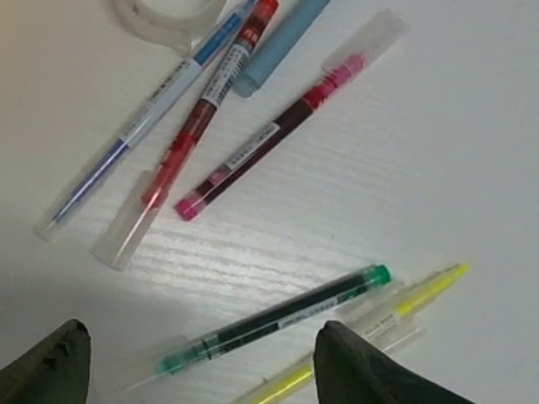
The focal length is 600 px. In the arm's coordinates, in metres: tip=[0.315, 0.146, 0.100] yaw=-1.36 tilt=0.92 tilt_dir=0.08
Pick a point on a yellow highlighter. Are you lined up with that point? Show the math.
Yellow highlighter: pixel (386, 325)
Going straight down, the gripper lands at: (162, 313)
Offset right in the picture ≈ 0.102 m
Offset up in the picture ≈ -0.009 m
Picture right, in the arm's axes = (cos(yaw), sin(yaw)) = (cos(-1.36), sin(-1.36)) = (0.209, -0.978)
Picture up, in the arm's axes = (-sin(yaw), cos(yaw)) = (0.978, 0.209)
Move = offset right × picture right + offset up × picture up = 0.102 × (0.209, -0.978) + (-0.009) × (0.978, 0.209) = (0.013, -0.102) m
New position = tip + move = (0.315, 0.146) + (0.013, -0.102) = (0.328, 0.044) m
Length of the move = √(0.013² + (-0.102)²) = 0.103 m
Lined up (within 0.02 m)? 0.103 ≥ 0.02, so no
